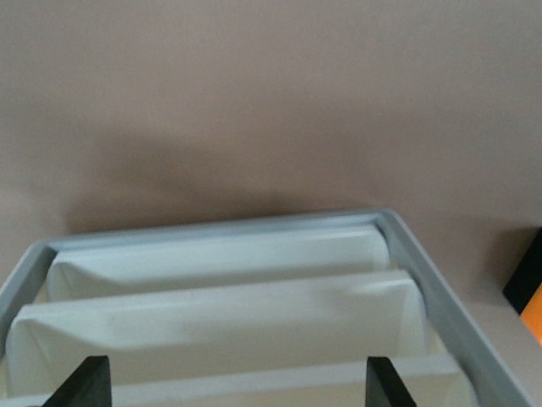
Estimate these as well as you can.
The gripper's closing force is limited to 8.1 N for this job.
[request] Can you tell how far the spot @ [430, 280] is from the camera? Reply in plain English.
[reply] By my estimate, the spot @ [430, 280] is 10.6 inches from the camera.
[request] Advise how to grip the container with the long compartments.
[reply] Grip it gently by its outer rim.
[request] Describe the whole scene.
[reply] A container with a pale rim and several long, off-white compartments sits on a plain beige-brown surface. Two dark gripper fingertips show at the bottom edge, and part of a black and orange object is visible at the right. Soft shadows fall on the surface behind the container.
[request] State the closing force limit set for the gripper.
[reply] The gripper's closing force limit is 8.1 N.
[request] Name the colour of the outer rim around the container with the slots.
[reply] Light grey
